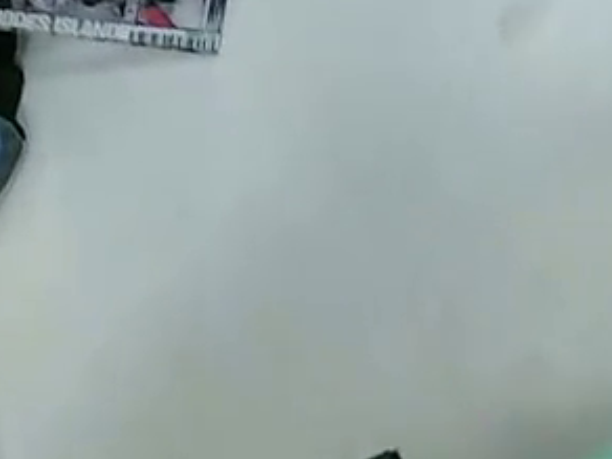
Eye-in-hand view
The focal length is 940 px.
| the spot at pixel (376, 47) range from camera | 38.9 centimetres |
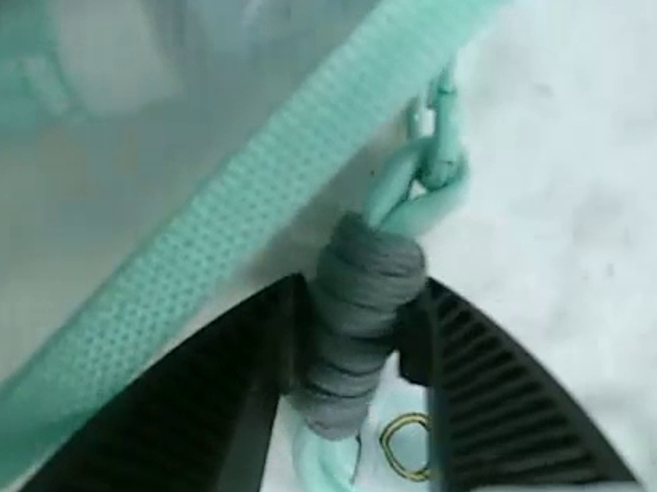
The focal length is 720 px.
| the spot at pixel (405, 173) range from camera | 12.6 centimetres |
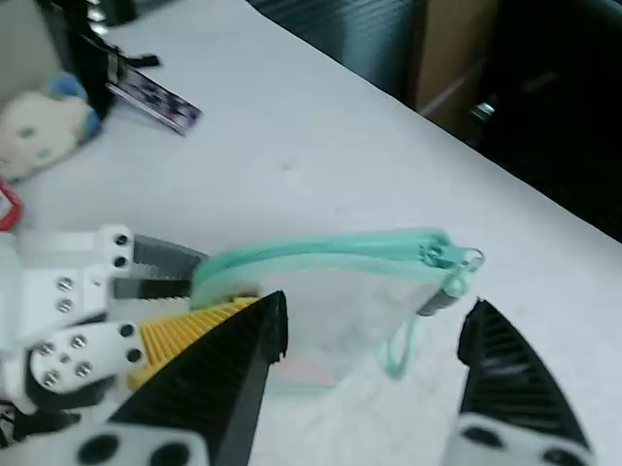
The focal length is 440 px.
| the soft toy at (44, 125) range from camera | 44.7 centimetres |
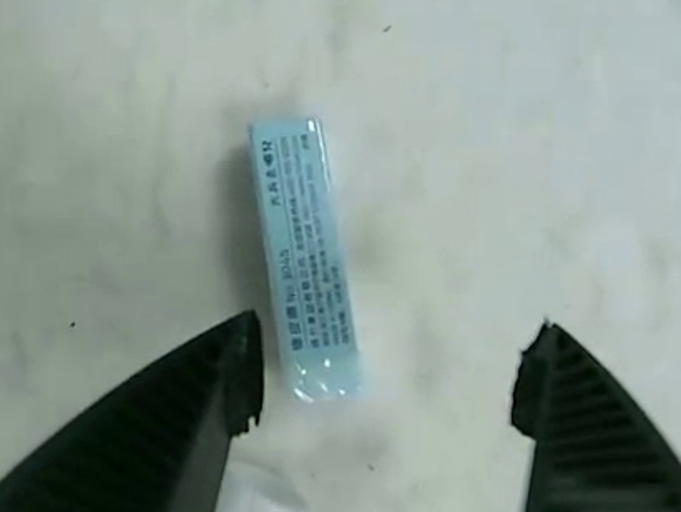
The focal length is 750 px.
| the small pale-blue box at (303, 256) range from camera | 16.3 centimetres |
